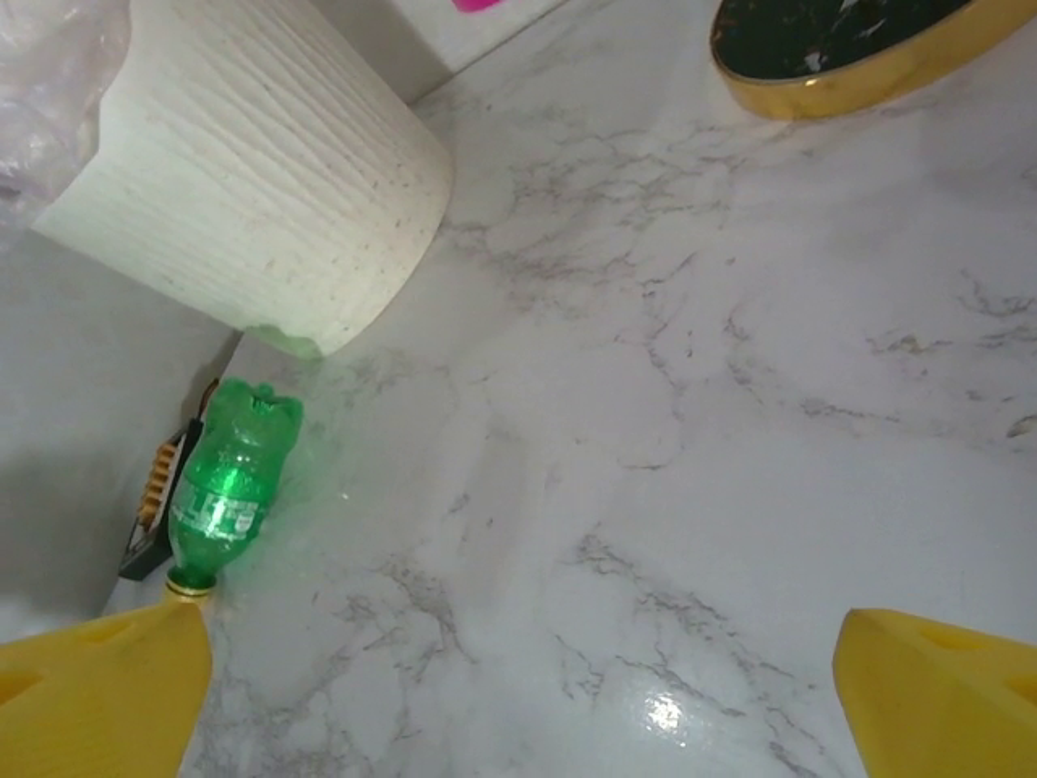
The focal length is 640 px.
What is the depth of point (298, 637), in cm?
35.0
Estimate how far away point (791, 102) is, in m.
0.270
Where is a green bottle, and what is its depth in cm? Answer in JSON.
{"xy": [224, 493], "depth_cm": 41.1}
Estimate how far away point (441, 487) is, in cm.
32.6
